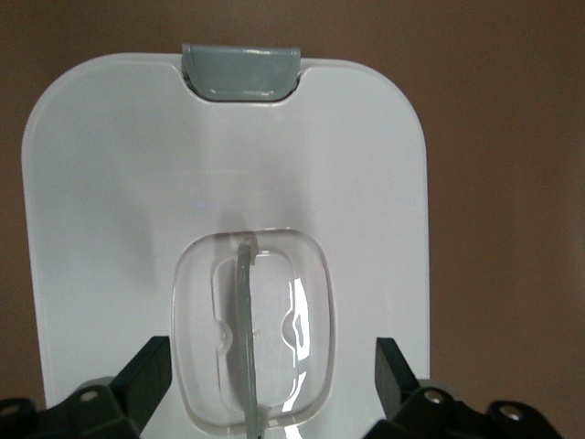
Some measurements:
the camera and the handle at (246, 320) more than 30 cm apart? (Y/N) N.
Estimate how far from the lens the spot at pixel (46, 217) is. Roughly 18.6 cm.
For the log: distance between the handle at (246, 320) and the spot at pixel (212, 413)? Roughly 6.8 cm.
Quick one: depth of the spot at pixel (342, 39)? Roughly 36.6 cm.
